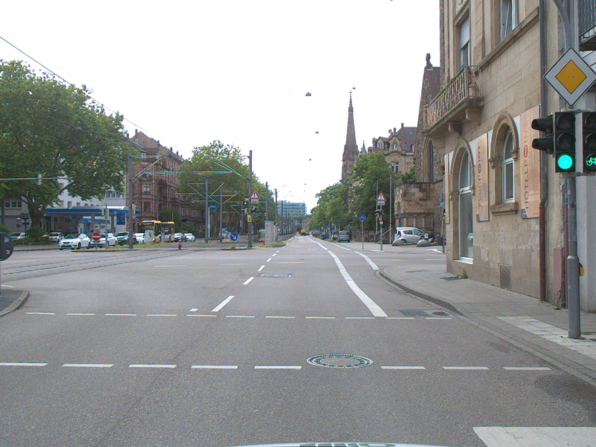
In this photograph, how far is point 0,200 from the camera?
3090 inches

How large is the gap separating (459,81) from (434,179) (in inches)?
2136

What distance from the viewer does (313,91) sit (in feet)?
116

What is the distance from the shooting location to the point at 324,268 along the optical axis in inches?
961

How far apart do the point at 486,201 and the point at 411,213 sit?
2164 inches

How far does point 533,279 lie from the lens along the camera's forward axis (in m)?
12.6

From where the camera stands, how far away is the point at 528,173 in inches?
506

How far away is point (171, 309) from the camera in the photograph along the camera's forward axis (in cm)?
1153

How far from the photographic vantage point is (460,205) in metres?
19.4

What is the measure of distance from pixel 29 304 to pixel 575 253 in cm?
1057

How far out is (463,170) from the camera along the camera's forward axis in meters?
19.3

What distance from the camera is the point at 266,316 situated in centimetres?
1056

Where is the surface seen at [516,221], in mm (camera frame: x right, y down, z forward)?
(5025, -36, 13681)

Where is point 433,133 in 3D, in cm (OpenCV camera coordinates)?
(470, -295, 2070)

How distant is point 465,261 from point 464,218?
6.24 feet

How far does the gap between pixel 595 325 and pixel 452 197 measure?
10.4 m

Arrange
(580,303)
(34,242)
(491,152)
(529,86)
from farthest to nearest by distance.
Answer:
(34,242) > (491,152) > (529,86) > (580,303)

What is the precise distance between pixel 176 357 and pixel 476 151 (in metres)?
12.0

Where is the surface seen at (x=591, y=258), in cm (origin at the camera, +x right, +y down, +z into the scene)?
(525, 60, 1064)

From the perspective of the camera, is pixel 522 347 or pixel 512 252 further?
pixel 512 252

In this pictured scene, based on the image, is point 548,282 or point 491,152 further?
point 491,152

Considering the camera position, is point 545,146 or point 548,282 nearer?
point 545,146

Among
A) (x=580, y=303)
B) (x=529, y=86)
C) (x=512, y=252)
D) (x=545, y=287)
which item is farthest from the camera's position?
(x=512, y=252)
